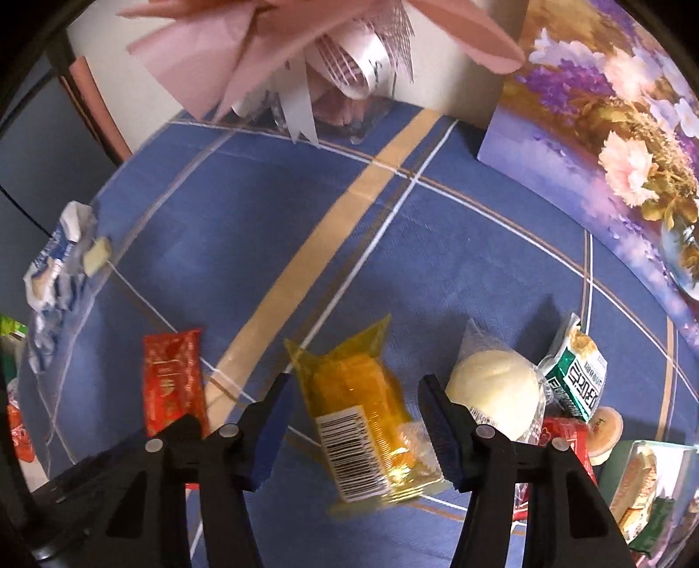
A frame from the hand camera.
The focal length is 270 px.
closer one (the white bun located at (494, 393), point (311, 341))	the white bun located at (494, 393)
estimated depth of the green packet located at (577, 376)	13.2 cm
point (299, 281) observed depth	18.6 cm
camera range to point (138, 290)	18.6 cm
camera range to point (373, 486)	10.6 cm
point (192, 314) depth	17.7 cm
